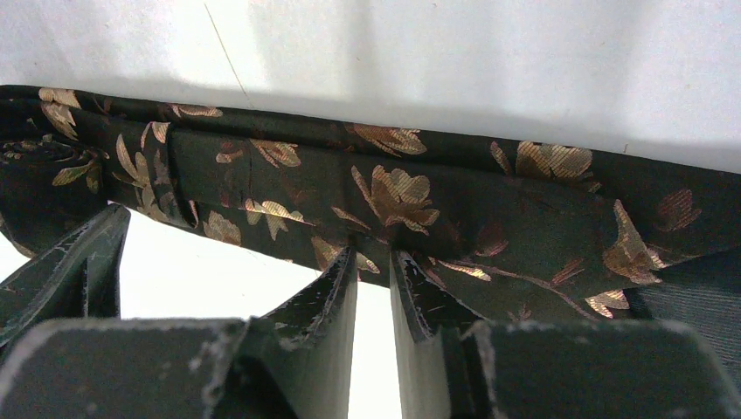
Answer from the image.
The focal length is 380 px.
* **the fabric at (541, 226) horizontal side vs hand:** right
